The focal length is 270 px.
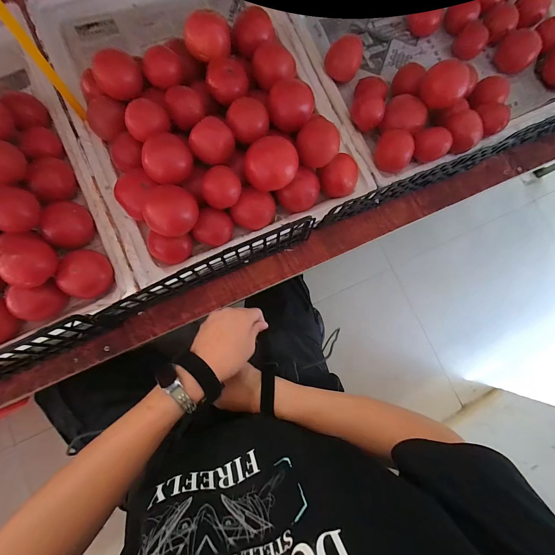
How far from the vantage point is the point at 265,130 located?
0.44 meters

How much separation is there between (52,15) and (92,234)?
0.40 metres

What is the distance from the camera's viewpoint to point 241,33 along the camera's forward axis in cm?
44.0

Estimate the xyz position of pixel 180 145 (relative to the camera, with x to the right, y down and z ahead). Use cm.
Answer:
(-15.0, -20.4, 42.1)

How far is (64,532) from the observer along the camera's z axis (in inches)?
9.61

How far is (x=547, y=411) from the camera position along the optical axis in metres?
1.01

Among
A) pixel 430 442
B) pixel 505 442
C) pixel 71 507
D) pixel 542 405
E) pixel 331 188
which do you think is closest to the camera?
pixel 71 507

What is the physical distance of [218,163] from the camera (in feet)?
1.44

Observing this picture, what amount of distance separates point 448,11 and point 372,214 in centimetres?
41.7

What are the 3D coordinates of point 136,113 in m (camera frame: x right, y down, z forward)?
(-0.216, -0.250, 0.415)

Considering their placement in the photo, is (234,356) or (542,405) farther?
(542,405)

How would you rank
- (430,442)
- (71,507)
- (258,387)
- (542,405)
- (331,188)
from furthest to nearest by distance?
(542,405) > (331,188) > (258,387) > (430,442) > (71,507)

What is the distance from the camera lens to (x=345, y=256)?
47.99 inches

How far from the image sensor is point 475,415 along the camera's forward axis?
114.5 centimetres

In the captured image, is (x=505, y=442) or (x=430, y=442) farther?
(x=505, y=442)

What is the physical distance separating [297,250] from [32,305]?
0.44 metres

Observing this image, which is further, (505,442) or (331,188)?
(505,442)

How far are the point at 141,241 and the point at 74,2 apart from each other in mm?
456

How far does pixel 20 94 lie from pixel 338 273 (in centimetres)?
109.3

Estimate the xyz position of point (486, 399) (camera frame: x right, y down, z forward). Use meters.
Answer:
(0.943, 0.551, 1.225)

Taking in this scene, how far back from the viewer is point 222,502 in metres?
0.27

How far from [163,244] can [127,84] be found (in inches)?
10.48

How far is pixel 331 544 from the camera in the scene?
0.672ft
